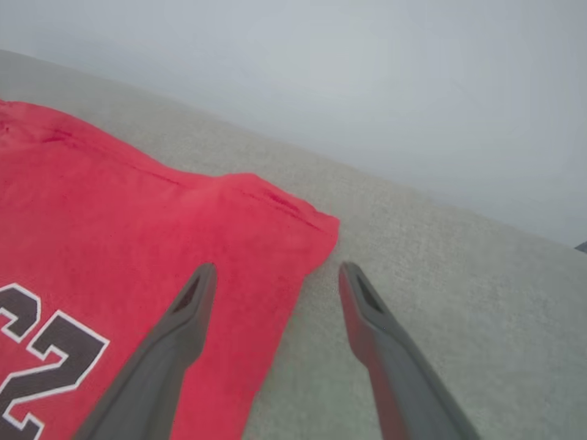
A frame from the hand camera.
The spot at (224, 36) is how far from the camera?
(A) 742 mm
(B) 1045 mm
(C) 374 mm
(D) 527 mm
C
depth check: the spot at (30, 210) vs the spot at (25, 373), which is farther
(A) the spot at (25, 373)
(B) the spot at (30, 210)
B
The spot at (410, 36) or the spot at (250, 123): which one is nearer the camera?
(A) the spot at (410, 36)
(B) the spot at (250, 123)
A
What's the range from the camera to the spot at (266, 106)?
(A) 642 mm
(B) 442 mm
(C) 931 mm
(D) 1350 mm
B
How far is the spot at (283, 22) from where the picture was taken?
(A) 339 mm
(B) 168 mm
A
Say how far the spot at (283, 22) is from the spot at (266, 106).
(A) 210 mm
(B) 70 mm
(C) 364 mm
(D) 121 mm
D
